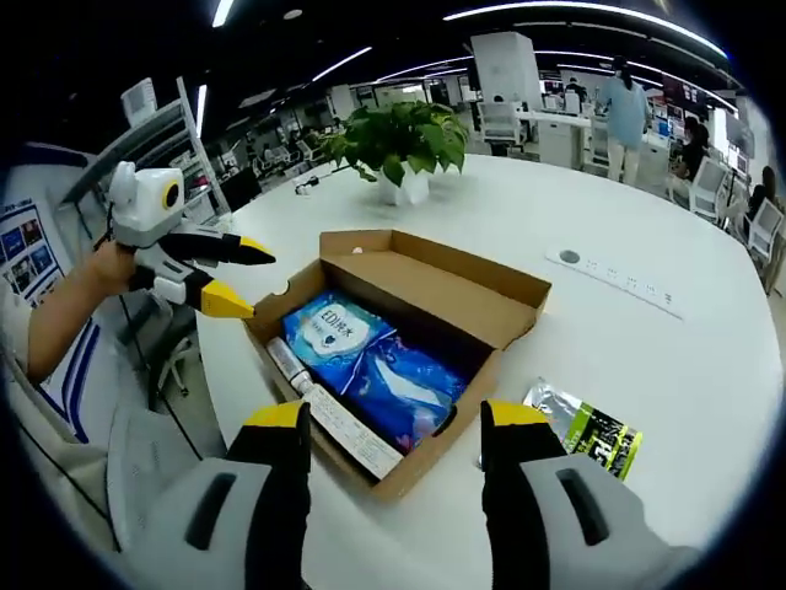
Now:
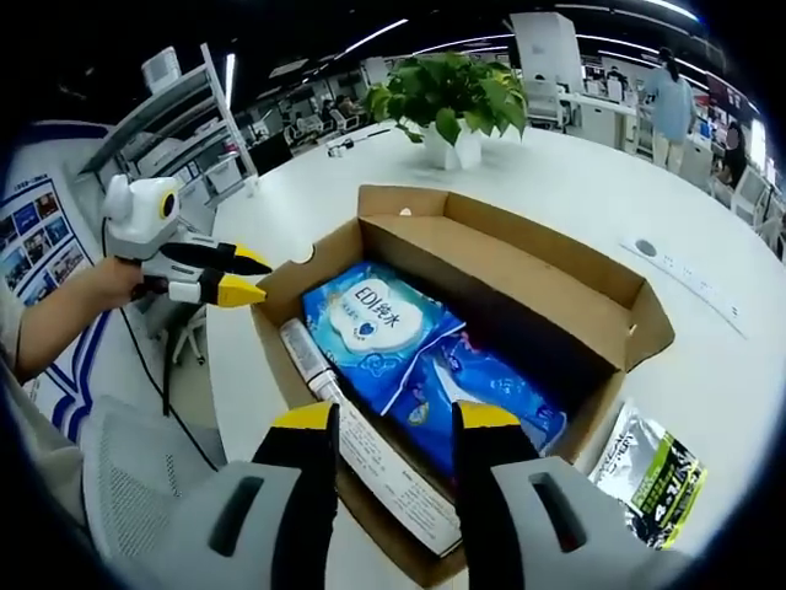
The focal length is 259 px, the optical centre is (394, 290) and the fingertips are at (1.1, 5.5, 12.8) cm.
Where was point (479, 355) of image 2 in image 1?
[409, 351]
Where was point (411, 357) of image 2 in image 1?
[359, 354]
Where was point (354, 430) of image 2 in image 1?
[322, 402]
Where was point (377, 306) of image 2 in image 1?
[337, 323]
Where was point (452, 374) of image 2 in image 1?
[388, 364]
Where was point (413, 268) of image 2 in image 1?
[361, 294]
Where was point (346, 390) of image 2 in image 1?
[317, 379]
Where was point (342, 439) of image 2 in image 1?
[315, 408]
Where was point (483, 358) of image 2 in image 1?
[411, 353]
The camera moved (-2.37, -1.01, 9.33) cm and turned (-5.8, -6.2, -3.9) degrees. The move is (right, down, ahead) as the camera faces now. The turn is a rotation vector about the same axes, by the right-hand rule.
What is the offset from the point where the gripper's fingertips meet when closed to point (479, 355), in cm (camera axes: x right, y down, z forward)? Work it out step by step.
In image 1: (409, 351)
Lens distortion: too large to triangulate
Depth ≈ 18.7 cm
Right of the camera ≈ 6.5 cm
Down from the camera ≈ 5.0 cm
Offset = (right, down, depth) − fingertips = (6.5, 5.0, 18.7) − (1.1, 5.5, 12.8) = (5.4, -0.5, 5.9) cm
Between the fingers? no
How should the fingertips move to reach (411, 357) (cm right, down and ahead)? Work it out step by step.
In image 1: (359, 354)
Lens distortion: small
Corrected for the turn = (359, 354) rotated by (5.8, 6.2, 3.9) degrees = (384, 325)
Parallax in y = 325 − 357 = -32 px
Pixels from centre = 325 − 290 = 35 px
Depth = (focal length × move down − pixels from centre × move ahead) / parallax = (259 × (-1.01) − 35 × 9.33) / (-32) = (-261.59 − 326.55) / (-32) = -588.14 / (-32) = 18.4 cm
Right of the camera = (x − centre x) × depth / focal length = (411 − 394) × 18.4 / 259 = 1.2 cm
Down from the camera = (y − centre y) × depth / focal length = (357 − 290) × 18.4 / 259 = 4.8 cm
Offset = (right, down, depth) − fingertips = (1.2, 4.8, 18.4) − (1.1, 5.5, 12.8) = (0.1, -0.7, 5.6) cm
Between the fingers? no
